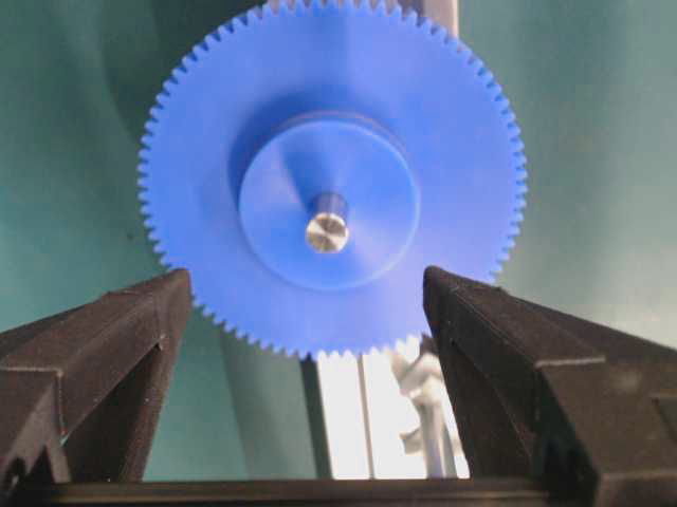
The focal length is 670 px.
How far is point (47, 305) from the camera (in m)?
0.30
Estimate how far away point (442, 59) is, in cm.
19.9
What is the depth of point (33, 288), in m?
0.30
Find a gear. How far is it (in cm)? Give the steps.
Position in the image: (332, 153)
Endpoints: (141, 178), (525, 178)
Size in the image = 525 - 141 = 384 px
True size ≈ 12.4 cm
Distance from the camera = focal length · true size / size in the image = 670 · 12.4 / 384 = 21.6 cm
